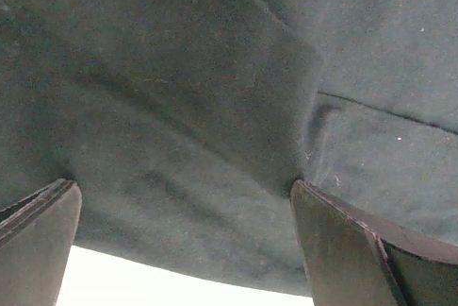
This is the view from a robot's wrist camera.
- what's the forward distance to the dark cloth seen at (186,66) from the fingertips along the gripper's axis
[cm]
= 3.2
